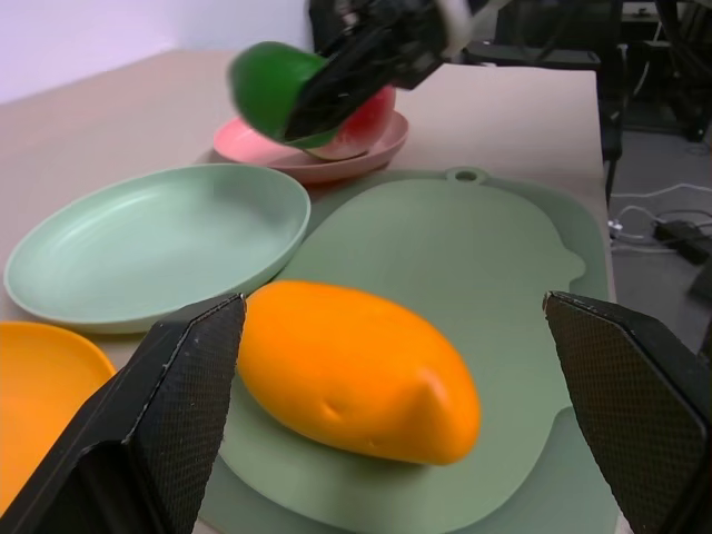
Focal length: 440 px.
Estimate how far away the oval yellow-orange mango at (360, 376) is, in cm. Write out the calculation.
True size ≈ 5.6 cm
Endpoints: (346, 449), (376, 296)
Apparent size = √((376 - 346)² + (449 - 296)²) = 156 px
Depth = focal length · true size / apparent size = 440 · 5.6 / 156 = 15.8 cm
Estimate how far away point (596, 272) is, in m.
0.260
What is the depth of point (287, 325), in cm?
16.4
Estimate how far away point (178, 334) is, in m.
0.072
